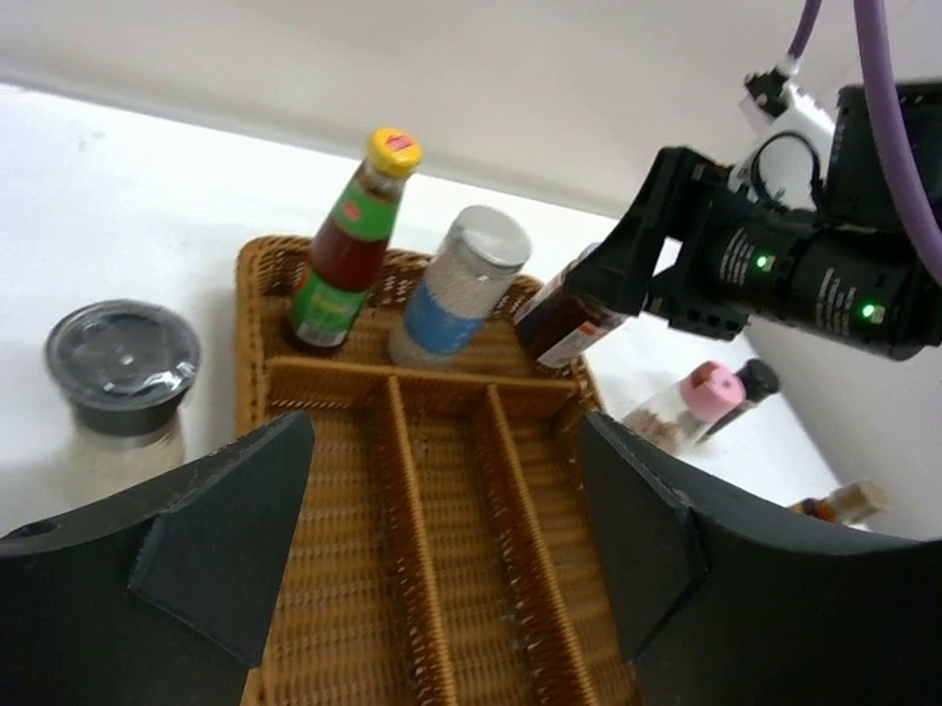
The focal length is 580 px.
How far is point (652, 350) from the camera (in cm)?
68.6
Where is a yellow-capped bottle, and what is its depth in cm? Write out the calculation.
Pixel: (342, 268)
Opposite edges: (323, 223), (384, 253)
Size in pixels = √((384 − 323)² + (253 − 223)²) = 68 px
Real size ≈ 4.4 cm
Depth = focal length × real size / size in pixels = 580 × 4.4 / 68 = 37.5 cm
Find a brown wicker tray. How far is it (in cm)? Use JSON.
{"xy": [449, 477], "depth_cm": 44.5}
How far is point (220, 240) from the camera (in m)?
0.500
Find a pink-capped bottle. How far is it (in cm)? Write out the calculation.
Pixel: (679, 415)
Opposite edges: (671, 387), (704, 432)
Size in pixels = √((704 − 671)² + (432 − 387)²) = 56 px
Real size ≈ 5.0 cm
Depth = focal length × real size / size in pixels = 580 × 5.0 / 56 = 51.8 cm
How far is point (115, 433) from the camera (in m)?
0.266
